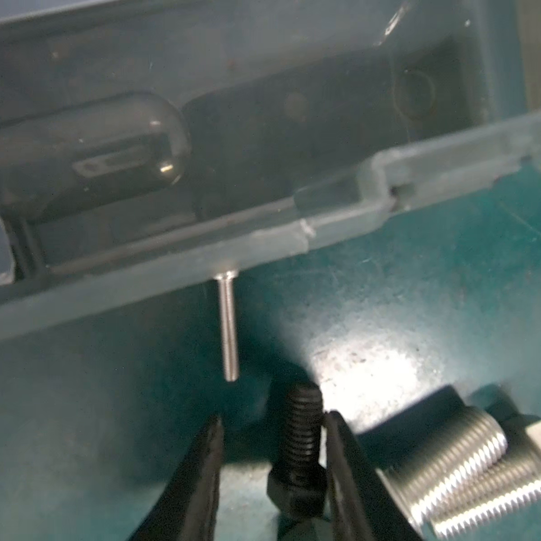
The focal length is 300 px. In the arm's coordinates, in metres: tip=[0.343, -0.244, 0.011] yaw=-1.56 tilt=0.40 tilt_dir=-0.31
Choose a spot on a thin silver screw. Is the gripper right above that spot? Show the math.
Thin silver screw: pixel (234, 365)
Going straight down, the gripper lands at: (268, 426)
Error right in the picture ≈ -0.011 m
Error up in the picture ≈ 0.021 m
Picture right, in the arm's axes = (cos(yaw), sin(yaw)) = (cos(-1.56), sin(-1.56)) = (0.011, -1.000)
Picture up, in the arm's axes = (-sin(yaw), cos(yaw)) = (1.000, 0.011)
Move = error right · picture right + error up · picture up = -0.011 · (0.011, -1.000) + 0.021 · (1.000, 0.011) = (0.021, 0.011) m
Goal = tip + move = (0.343, -0.244) + (0.021, 0.011) = (0.364, -0.233) m
Length of the move = √(0.021² + 0.011²) = 0.024 m
Lined up (within 0.02 m)? 0.024 ≥ 0.02, so no
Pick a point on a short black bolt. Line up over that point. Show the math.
Short black bolt: pixel (297, 476)
Going straight down, the gripper lands at: (268, 426)
Error right in the picture ≈ 0.007 m
Error up in the picture ≈ -0.008 m
Picture right, in the arm's axes = (cos(yaw), sin(yaw)) = (cos(-1.56), sin(-1.56)) = (0.011, -1.000)
Picture up, in the arm's axes = (-sin(yaw), cos(yaw)) = (1.000, 0.011)
Move = error right · picture right + error up · picture up = 0.007 · (0.011, -1.000) + (-0.008) · (1.000, 0.011) = (-0.008, -0.007) m
Goal = tip + move = (0.343, -0.244) + (-0.008, -0.007) = (0.335, -0.251) m
Length of the move = √((-0.008)² + (-0.007)²) = 0.011 m
Lined up before moving (within 0.02 m)? 0.011 < 0.02, so yes
